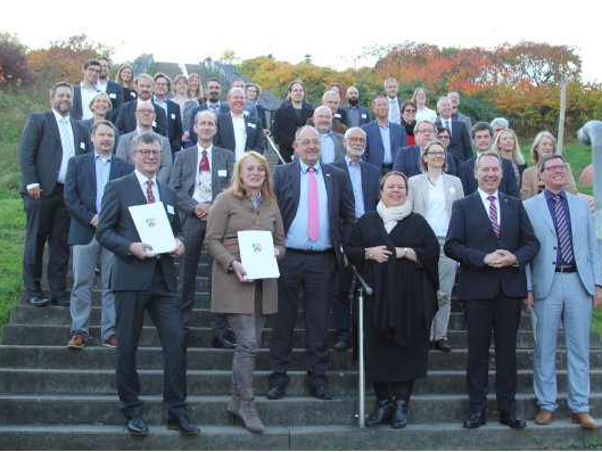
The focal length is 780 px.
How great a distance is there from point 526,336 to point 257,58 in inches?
980

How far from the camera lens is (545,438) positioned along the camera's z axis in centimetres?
628

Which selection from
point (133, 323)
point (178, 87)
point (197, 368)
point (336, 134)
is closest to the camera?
point (133, 323)

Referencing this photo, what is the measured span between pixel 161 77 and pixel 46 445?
589cm

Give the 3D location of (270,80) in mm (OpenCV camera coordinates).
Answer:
(-1045, -4951, 26659)

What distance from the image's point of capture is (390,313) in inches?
245

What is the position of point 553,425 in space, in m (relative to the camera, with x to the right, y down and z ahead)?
(2.05, 1.61, 6.39)

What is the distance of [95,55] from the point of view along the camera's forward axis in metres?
24.6

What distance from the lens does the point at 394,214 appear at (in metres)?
6.50

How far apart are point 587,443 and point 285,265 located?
9.29 feet

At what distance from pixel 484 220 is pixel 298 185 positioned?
1568 millimetres

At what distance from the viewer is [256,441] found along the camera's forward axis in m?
5.91

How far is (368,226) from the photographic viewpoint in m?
6.49

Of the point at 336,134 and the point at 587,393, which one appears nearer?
the point at 587,393

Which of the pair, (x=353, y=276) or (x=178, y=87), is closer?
(x=353, y=276)

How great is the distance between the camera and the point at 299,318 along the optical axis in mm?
7755

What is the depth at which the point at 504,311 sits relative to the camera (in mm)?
6320

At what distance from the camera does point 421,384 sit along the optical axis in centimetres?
681

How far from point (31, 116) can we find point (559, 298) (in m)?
5.05

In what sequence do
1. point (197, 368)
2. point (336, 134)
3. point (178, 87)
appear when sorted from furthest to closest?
point (178, 87) → point (336, 134) → point (197, 368)

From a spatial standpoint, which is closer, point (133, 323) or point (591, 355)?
point (133, 323)

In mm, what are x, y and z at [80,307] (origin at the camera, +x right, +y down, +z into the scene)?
(-1899, 705, 6721)

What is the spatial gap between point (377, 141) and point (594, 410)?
4198 mm
